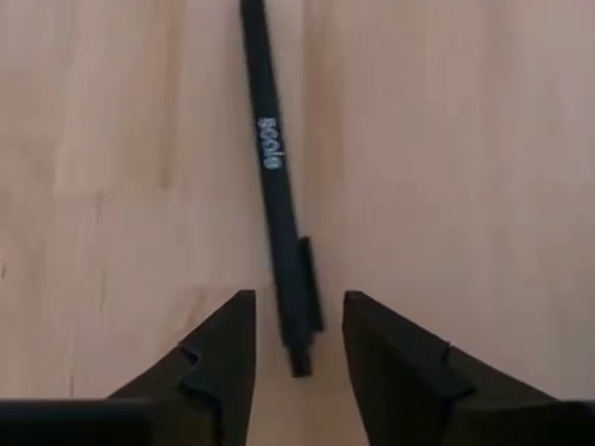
Looking through the camera, the black pen at x=275, y=169 is about 5.6 in away.
The estimated depth of the surface at x=167, y=57 from the camera is 6.4 in.
The camera is separated from the surface at x=509, y=165 by 5.7 in.
The z-distance from the camera to the table at x=510, y=189 is 5.6 in.
The table at x=510, y=189 and the black pen at x=275, y=169 sit about 2.9 in from each other.
The vector from the surface at x=410, y=280 to the surface at x=237, y=235 has a length of 2.2 in.
The surface at x=35, y=120 is at a depth of 6.3 in.
